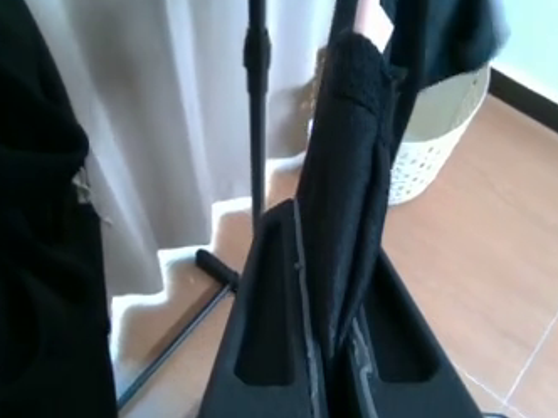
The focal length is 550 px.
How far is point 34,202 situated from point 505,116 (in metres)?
1.62

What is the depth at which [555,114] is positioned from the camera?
1.60 metres

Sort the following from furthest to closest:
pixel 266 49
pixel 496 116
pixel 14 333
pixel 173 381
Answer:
pixel 496 116 > pixel 173 381 > pixel 266 49 > pixel 14 333

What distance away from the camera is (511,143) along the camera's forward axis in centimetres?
163.9

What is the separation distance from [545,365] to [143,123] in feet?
3.55

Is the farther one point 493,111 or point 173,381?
point 493,111

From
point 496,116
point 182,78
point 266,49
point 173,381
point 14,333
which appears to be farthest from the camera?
point 496,116

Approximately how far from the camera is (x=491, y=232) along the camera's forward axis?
1.49 meters

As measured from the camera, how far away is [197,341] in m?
1.31

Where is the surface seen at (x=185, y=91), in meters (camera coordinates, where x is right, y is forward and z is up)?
(-0.161, 0.934, 0.200)

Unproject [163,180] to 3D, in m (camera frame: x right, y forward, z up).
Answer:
(-0.239, 1.113, 0.058)

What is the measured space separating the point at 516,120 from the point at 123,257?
1.24 meters

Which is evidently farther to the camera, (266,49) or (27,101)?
(266,49)

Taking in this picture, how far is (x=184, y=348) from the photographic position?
1.30 meters

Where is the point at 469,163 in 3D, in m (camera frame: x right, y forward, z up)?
(0.554, 1.598, 0.132)

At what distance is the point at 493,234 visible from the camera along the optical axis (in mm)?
1483

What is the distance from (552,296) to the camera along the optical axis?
1.39 metres

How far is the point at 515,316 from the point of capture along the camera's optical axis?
1.36m

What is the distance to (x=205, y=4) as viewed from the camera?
84.8 centimetres

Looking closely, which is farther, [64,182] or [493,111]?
[493,111]

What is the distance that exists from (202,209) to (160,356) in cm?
36.7

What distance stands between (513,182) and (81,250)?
1.42 metres

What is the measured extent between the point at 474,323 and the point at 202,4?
98.8cm
